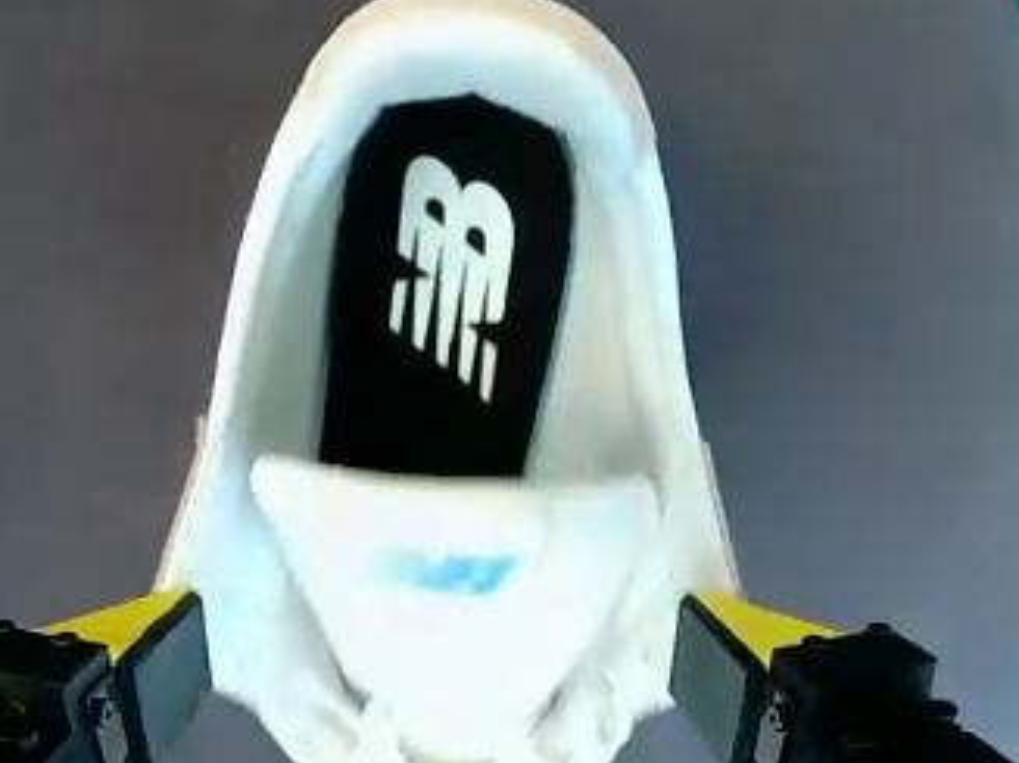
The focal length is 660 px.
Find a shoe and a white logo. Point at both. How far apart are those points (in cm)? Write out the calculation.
Shoe: pixel (450, 521), depth ~ 11.0 cm
White logo: pixel (456, 232), depth ~ 16.0 cm
Offset in the image plane ~ 5.9 cm
Depth offset = 16.0 - 11.0 = 5.0 cm
Total distance = sqrt(offset in the image plane**2 + depth offset**2) = sqrt(5.9**2 + 5.0**2) = 7.7 cm
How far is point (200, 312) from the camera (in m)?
0.205
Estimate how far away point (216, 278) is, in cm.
20.3
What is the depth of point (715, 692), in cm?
8.8
